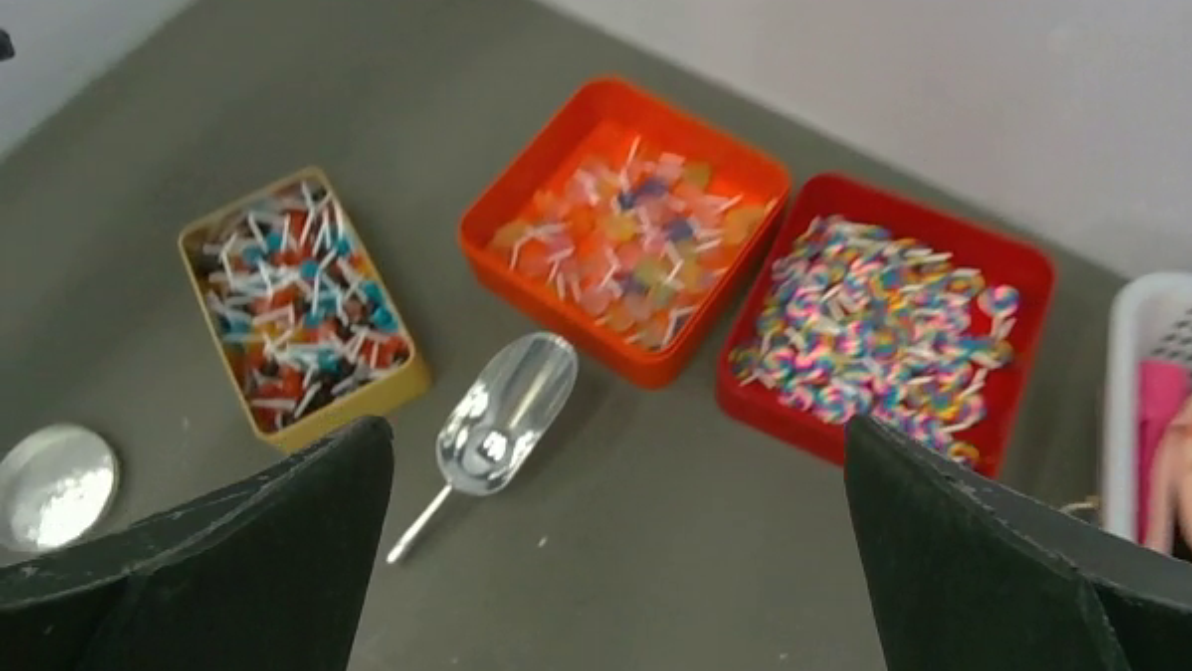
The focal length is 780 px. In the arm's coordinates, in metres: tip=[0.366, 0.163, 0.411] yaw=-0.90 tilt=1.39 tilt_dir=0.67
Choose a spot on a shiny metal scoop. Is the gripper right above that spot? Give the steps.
Shiny metal scoop: at (520, 391)
Where the gripper would land: (629, 664)
Gap right in the image: about -0.071 m
Gap up in the image: about 0.160 m
Image right, in the arm's axes = (cos(yaw), sin(yaw)) = (cos(-0.90), sin(-0.90)) = (0.622, -0.783)
Image up, in the arm's axes = (-sin(yaw), cos(yaw)) = (0.783, 0.622)
Move = gap right * image right + gap up * image up = -0.071 * (0.622, -0.783) + 0.160 * (0.783, 0.622) = (0.081, 0.155) m
Goal = tip + move = (0.366, 0.163) + (0.081, 0.155) = (0.447, 0.318) m
Distance to move = sqrt(0.081^2 + 0.155^2) = 0.175 m
Lined up (within 0.02 m)? 0.175 >= 0.02, so no
